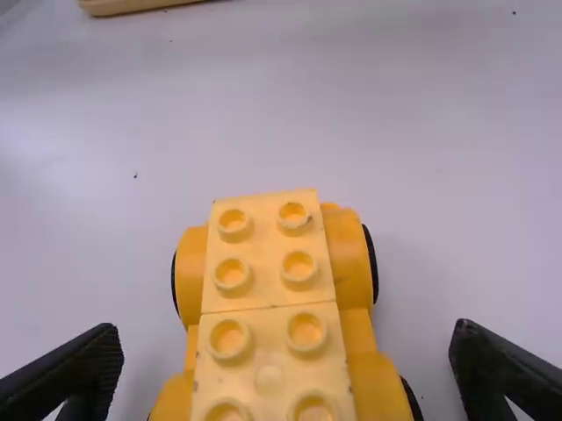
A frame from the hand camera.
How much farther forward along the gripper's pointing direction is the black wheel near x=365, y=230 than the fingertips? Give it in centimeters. roughly 2.3 cm
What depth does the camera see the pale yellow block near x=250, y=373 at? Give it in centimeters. roughly 6.9 cm
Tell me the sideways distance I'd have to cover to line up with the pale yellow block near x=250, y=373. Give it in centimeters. 0.7 cm left
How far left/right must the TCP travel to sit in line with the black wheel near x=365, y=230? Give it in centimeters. 2.5 cm right
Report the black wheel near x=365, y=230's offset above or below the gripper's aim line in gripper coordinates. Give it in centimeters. 2.2 cm up
